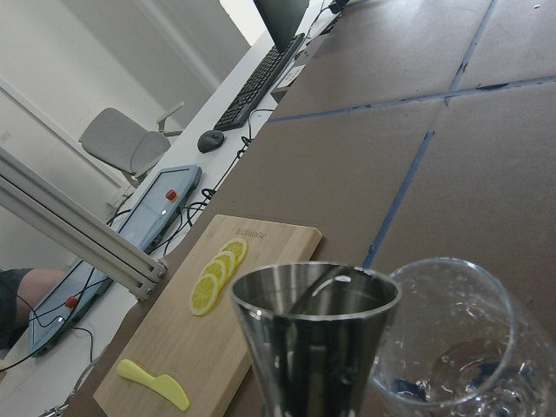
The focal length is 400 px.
**Question:** What distance is the point at column 539, row 212 from the camera at? Roughly is fine. Don't use digits.
**Answer:** Thirty-seven centimetres

**Question:** distance the point at column 539, row 212 and the point at column 146, row 181
Roughly is fine. Don't use digits.
**Answer:** One hundred twenty-three centimetres

**Question:** Which has the larger distance to the camera, the point at column 221, row 360 or the point at column 146, row 181?
**Answer:** The point at column 146, row 181

**Question:** Of the point at column 147, row 272 and the point at column 71, row 155, which lies nearer to the camera?
**Answer:** The point at column 147, row 272

**Question:** For this image, determine the depth of the point at column 435, row 45. Roughly is fine. Don't use digits.
**Answer:** Sixty-six centimetres

